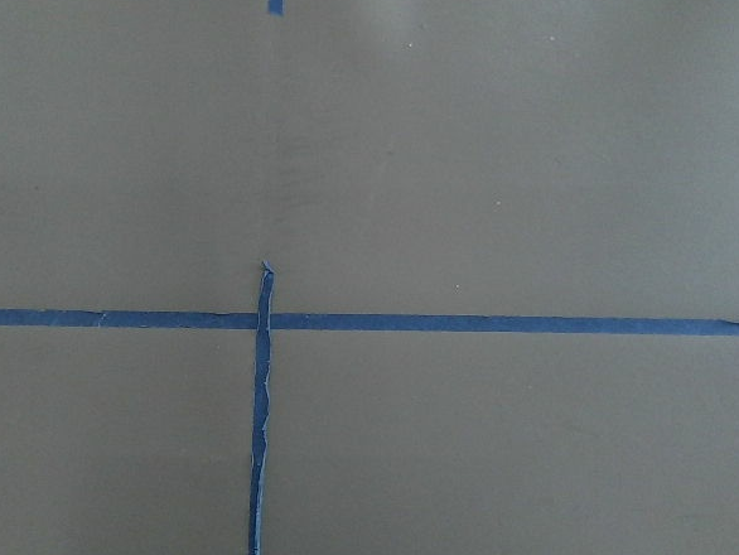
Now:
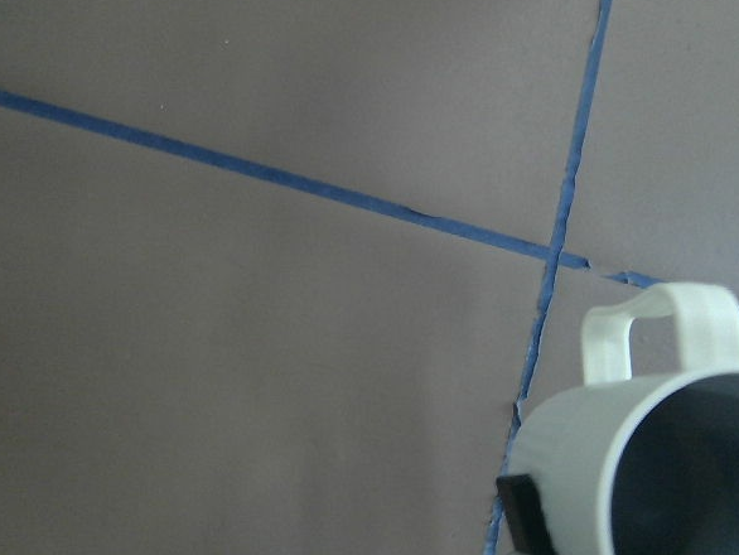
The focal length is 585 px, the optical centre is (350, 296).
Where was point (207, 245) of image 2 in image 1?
[541, 416]
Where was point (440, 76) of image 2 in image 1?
[713, 180]
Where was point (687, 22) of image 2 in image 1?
out of view
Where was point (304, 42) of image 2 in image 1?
[572, 185]
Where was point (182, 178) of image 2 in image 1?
[497, 354]
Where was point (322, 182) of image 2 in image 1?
[633, 320]
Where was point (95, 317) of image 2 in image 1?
[453, 521]
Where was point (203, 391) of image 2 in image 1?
out of view
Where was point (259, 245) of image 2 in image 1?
[591, 403]
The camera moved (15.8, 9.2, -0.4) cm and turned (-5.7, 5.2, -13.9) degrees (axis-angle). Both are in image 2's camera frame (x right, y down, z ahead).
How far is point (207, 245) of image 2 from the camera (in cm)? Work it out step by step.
Same point in image 1: (541, 416)
Lens distortion: small
Corrected for the turn = (541, 416) rotated by (5.7, -5.2, 13.9) degrees = (456, 389)
Disparity in x = 456 - 207 = 249 px
Pixels from centre = 456 - 350 = 106 px
Depth = (focal length · move right - pixels from centre · move ahead) / disparity = (585 · 15.8 - 106 · (-0.4)) / 249 = (9243 - (-42.4)) / 249 = 9285.4 / 249 = 37.3 cm
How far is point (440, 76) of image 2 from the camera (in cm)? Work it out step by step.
Same point in image 1: (713, 180)
Lens distortion: small
Corrected for the turn = (713, 180) rotated by (5.7, -5.2, 13.9) degrees = (672, 209)
Disparity in x = 672 - 440 = 232 px
Pixels from centre = 672 - 350 = 322 px
Depth = (focal length · move right - pixels from centre · move ahead) / disparity = (585 · 15.8 - 322 · (-0.4)) / 232 = (9243 - (-128.8)) / 232 = 9371.8 / 232 = 40.4 cm
